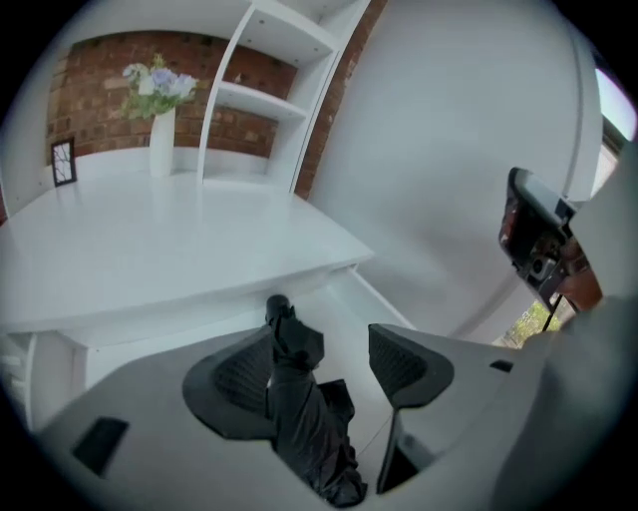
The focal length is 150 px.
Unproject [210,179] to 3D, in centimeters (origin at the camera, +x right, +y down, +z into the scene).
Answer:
(-30.4, -20.8, 33.4)

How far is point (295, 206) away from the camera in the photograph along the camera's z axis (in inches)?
15.76

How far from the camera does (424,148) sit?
0.43 metres

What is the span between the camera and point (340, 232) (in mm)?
353

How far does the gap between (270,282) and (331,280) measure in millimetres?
209

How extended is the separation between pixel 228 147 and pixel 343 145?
55.3cm

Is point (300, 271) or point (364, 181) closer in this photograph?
point (300, 271)

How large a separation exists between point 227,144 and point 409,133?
746mm

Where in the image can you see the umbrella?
[299,419]

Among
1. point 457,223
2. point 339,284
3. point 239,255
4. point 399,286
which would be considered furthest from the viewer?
point 399,286

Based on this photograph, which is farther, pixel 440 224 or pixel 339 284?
pixel 440 224

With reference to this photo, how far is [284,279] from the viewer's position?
0.18 m

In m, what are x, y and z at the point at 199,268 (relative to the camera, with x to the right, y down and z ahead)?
(-0.136, 0.016, 0.141)

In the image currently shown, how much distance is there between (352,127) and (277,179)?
19.47 inches

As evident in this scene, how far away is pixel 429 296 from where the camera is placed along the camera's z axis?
49.9 cm

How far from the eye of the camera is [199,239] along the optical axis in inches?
6.88

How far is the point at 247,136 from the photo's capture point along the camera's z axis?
20.42 inches

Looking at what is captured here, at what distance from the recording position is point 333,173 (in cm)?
76.3
